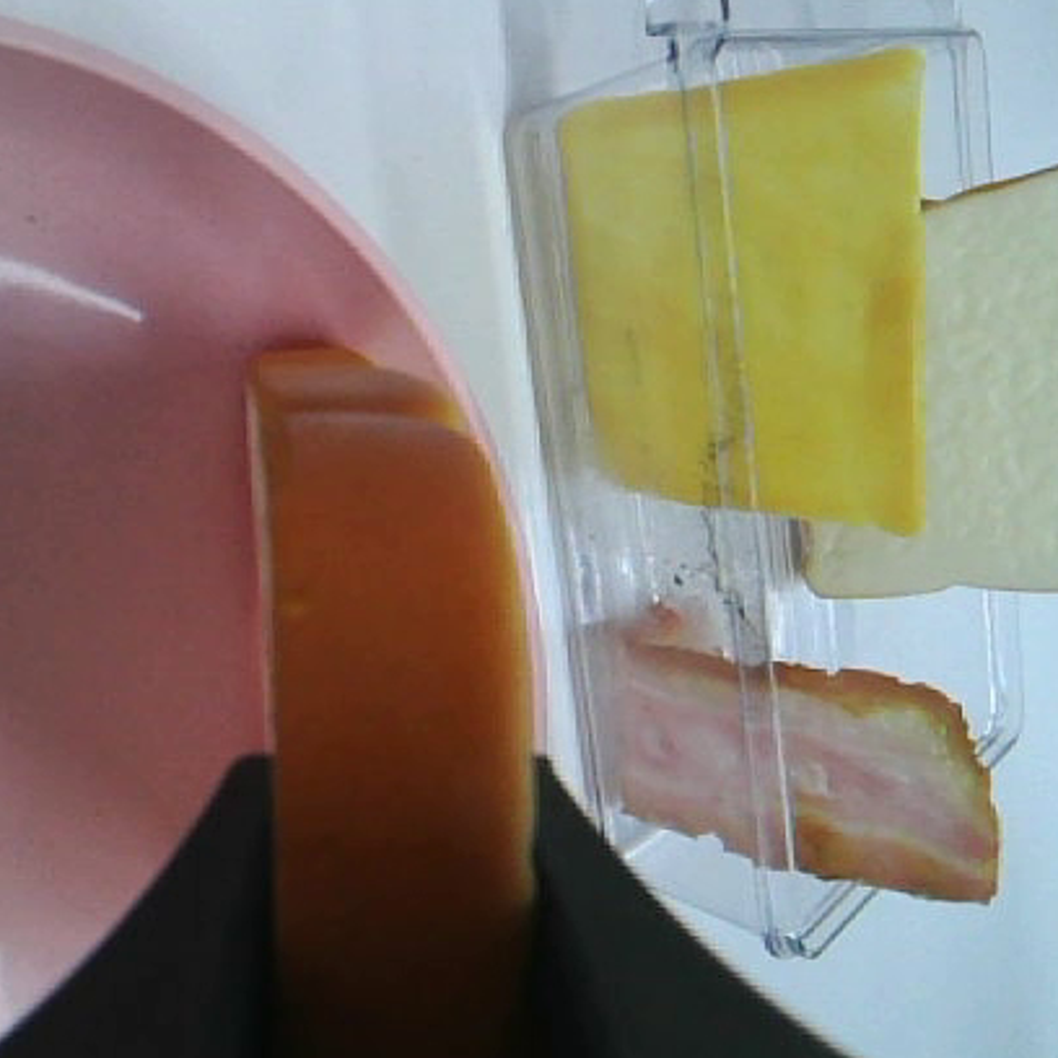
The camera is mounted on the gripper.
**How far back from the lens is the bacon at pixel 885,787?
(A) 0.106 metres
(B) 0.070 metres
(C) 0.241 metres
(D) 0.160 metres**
C

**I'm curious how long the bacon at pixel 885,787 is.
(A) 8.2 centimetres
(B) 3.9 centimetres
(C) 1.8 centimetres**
A

